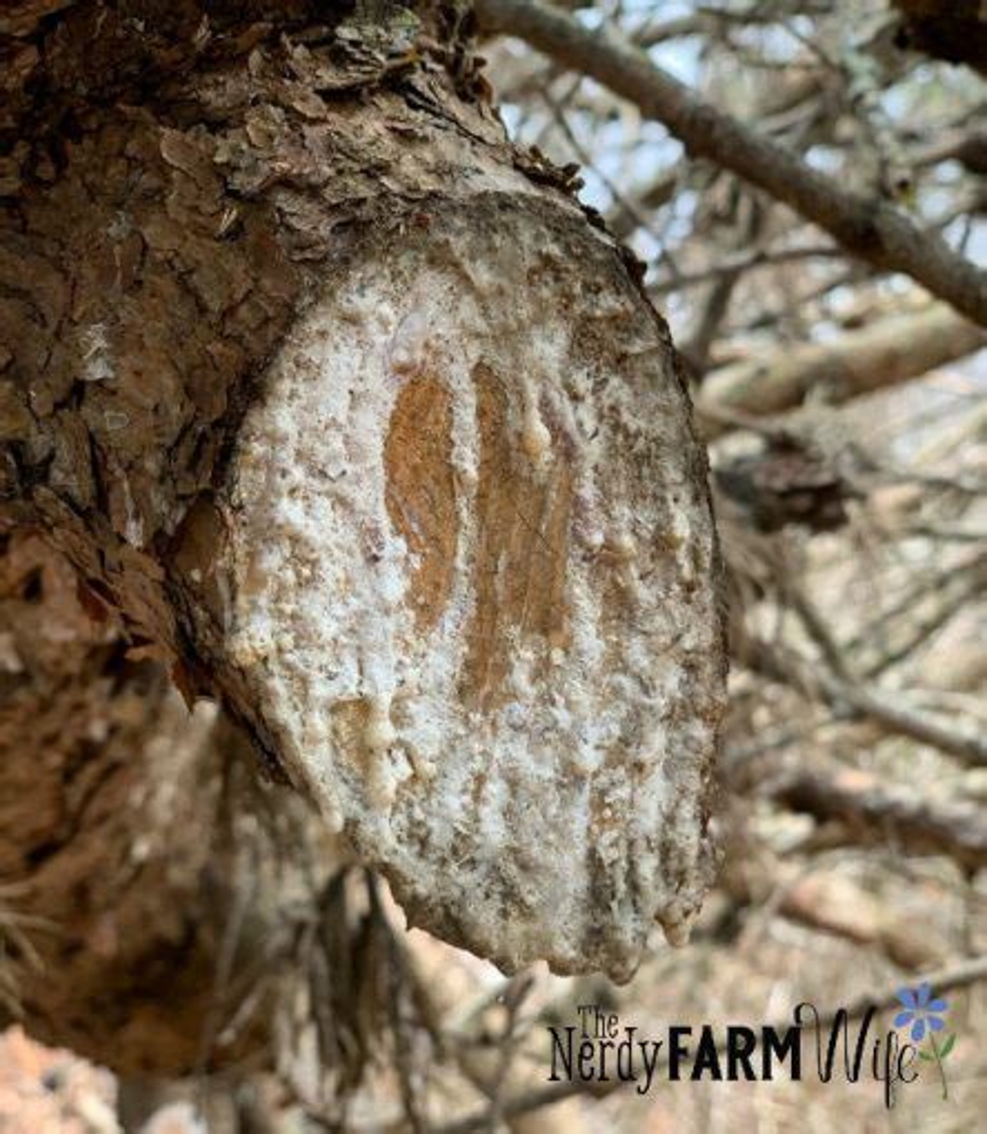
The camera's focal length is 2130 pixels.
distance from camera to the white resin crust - 32 cm.
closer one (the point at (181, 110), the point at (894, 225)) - The point at (181, 110).
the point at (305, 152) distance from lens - 32 cm.
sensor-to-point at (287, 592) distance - 31 cm.
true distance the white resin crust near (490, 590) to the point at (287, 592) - 3 cm.
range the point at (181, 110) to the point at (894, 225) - 16 cm.
